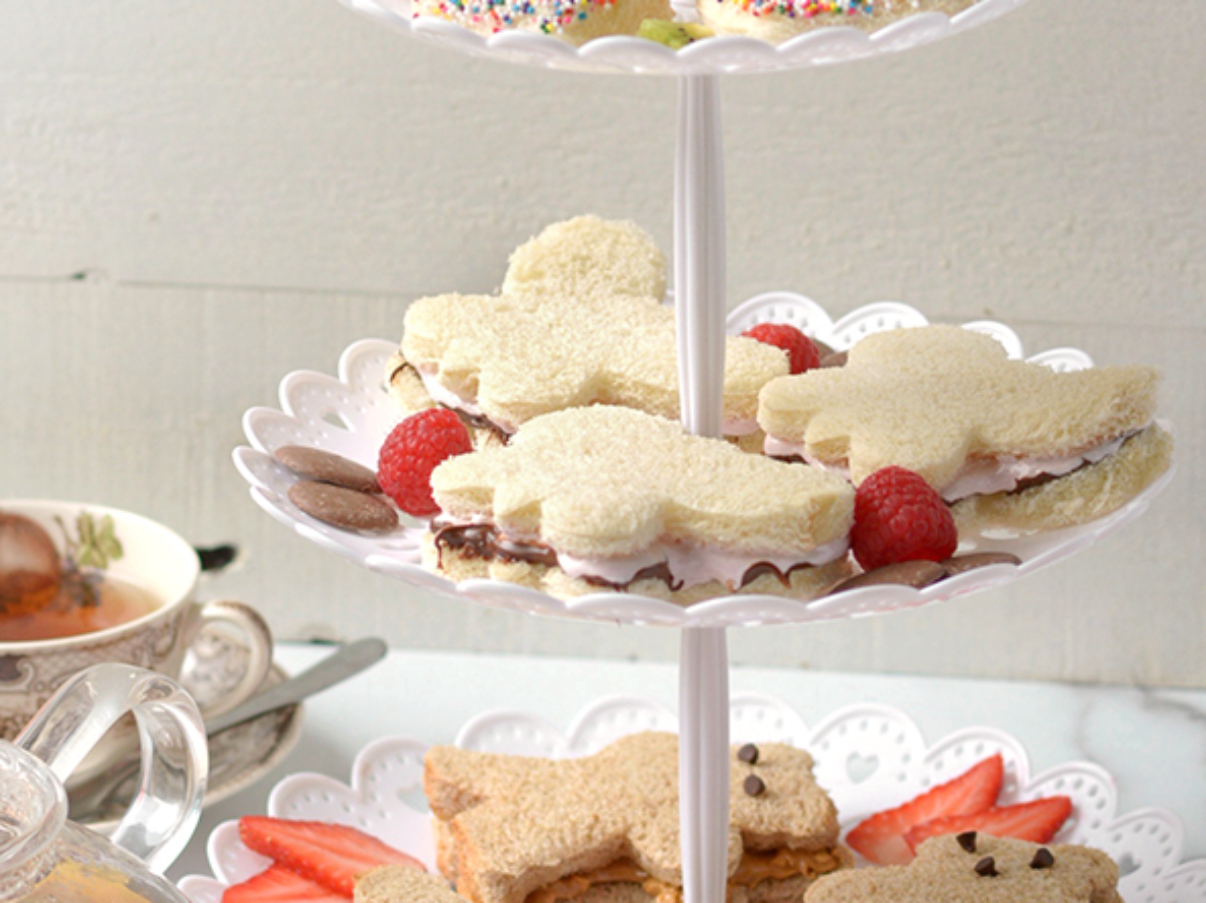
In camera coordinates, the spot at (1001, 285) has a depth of 107.8 cm.
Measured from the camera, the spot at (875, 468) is 79.4 cm away.
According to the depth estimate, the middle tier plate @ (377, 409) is 91.0 cm from the camera.
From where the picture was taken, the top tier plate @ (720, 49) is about 71.8 cm away.
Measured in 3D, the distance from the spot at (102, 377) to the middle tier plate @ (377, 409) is 23.2 cm.
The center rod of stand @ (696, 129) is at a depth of 80.0 cm.
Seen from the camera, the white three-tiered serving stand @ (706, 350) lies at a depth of 81.3 cm.
